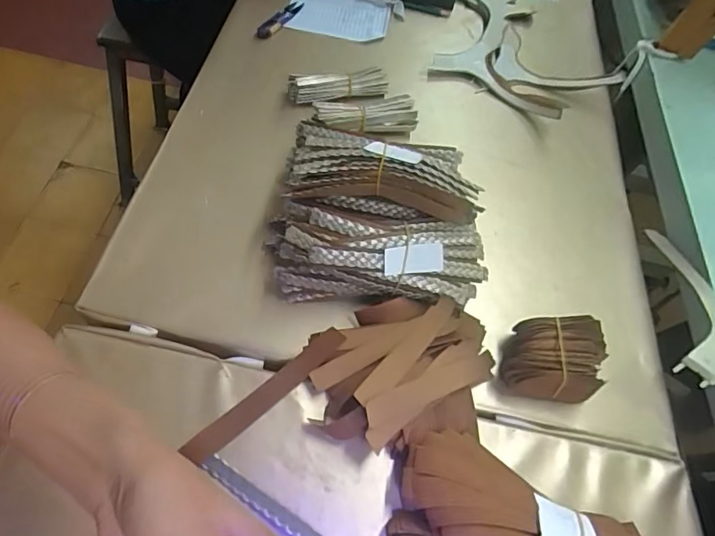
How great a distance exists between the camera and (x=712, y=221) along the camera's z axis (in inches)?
23.37

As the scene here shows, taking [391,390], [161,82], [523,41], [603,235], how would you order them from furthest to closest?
1. [161,82]
2. [523,41]
3. [603,235]
4. [391,390]

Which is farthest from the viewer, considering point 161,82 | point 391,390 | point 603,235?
point 161,82

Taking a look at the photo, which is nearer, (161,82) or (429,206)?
(429,206)

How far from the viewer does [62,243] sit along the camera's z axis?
120.6 centimetres

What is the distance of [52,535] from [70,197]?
109.4cm

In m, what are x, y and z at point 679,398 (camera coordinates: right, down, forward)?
(0.622, 0.250, 1.069)

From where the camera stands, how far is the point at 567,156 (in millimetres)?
591

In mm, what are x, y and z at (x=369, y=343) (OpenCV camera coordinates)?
(8, 62, 423)

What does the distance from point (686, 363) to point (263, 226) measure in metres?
0.392

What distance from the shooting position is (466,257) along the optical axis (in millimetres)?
457

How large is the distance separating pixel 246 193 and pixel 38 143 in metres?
1.145

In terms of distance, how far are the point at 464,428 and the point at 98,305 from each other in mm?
320

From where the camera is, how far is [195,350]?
1.360 feet

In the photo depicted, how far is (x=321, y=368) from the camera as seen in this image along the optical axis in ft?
1.363

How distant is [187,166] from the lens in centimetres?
50.2

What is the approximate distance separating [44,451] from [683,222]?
657mm

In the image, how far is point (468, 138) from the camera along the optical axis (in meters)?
0.579

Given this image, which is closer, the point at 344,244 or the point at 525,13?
the point at 344,244

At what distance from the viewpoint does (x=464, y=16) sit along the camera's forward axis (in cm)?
68.0

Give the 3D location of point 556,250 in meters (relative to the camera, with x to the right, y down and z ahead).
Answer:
(0.202, -0.020, 0.534)

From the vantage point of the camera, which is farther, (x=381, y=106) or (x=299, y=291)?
(x=381, y=106)

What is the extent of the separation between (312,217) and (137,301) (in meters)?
0.174
